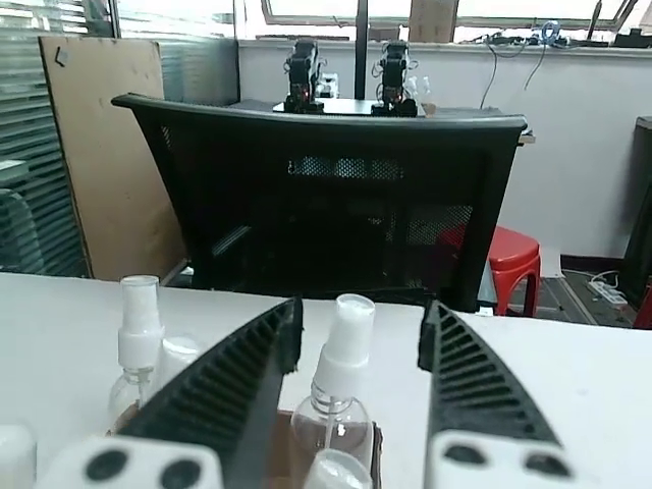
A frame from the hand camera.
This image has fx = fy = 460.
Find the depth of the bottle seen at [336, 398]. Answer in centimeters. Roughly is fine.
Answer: 22 cm
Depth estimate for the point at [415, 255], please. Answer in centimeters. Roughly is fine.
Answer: 68 cm
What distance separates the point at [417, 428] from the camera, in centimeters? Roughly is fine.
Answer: 35 cm
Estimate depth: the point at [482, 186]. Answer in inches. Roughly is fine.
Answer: 22 in
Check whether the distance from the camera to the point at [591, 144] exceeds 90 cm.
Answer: yep
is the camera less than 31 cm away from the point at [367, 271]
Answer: nope
